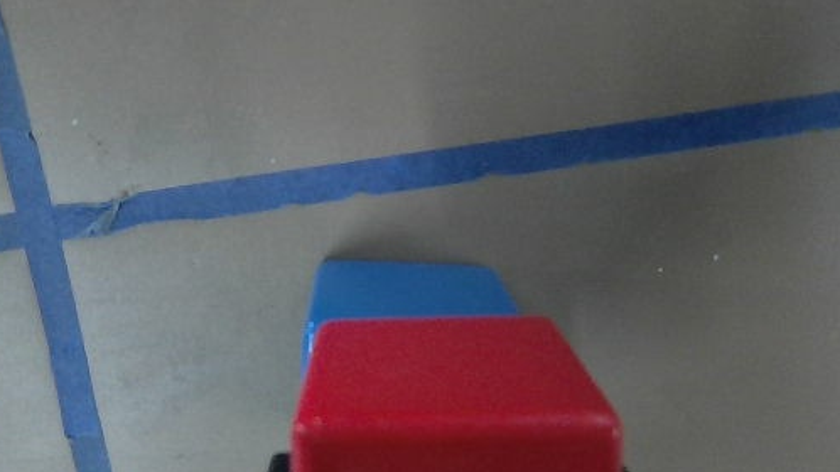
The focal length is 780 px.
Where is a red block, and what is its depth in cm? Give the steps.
Location: (457, 442)
Edges: (292, 466), (619, 466)
Span in pixels = 619 - 292 = 327 px
Actual span ≈ 4.9 cm
Depth = focal length · actual span / span in pixels = 780 · 4.9 / 327 = 11.7 cm
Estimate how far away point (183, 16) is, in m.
0.199
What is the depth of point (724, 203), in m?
0.213
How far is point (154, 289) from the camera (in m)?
0.214
